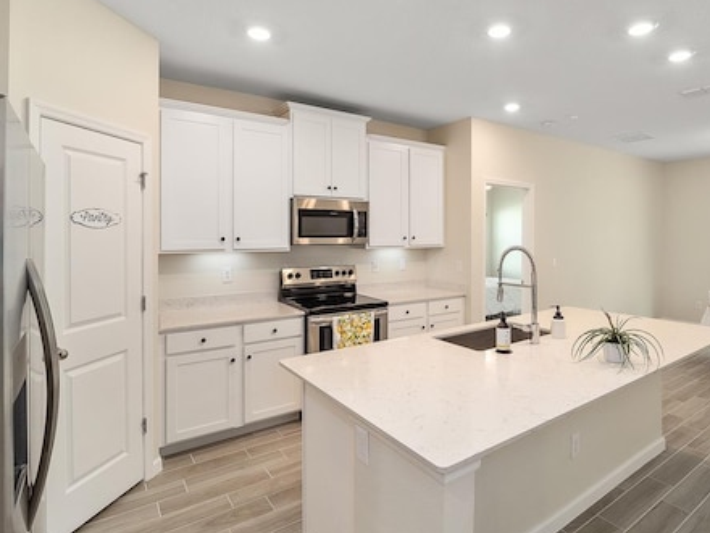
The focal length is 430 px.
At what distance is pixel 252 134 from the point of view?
136 inches

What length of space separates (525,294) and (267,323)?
10.6 ft

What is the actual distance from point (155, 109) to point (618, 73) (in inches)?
127

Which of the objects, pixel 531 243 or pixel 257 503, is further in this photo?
pixel 531 243

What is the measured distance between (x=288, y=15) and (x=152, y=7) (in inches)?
28.0

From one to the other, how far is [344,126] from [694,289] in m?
6.15

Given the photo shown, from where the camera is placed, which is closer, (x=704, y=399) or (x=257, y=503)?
(x=257, y=503)

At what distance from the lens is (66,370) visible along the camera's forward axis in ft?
7.69

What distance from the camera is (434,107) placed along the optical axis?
390cm

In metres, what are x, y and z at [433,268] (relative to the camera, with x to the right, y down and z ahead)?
(0.91, 0.02, 4.72)

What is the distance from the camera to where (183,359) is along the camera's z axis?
3.05m

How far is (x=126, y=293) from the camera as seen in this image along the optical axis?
8.70ft

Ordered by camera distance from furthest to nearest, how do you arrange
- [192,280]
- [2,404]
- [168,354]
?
[192,280]
[168,354]
[2,404]

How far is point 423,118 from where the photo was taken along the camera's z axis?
4292mm

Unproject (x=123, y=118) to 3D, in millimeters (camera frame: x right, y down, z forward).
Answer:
(-1295, -855, 2581)

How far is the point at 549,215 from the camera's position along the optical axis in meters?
4.91

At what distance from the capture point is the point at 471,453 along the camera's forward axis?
1189 mm

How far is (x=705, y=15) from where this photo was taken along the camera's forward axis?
6.62 feet

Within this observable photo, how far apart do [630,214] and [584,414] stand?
197 inches

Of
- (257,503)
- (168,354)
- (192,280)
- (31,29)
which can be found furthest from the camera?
(192,280)

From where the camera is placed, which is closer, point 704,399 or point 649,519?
point 649,519

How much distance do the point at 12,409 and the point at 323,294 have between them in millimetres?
3049

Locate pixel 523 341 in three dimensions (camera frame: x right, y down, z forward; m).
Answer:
(0.98, 0.43, 2.36)
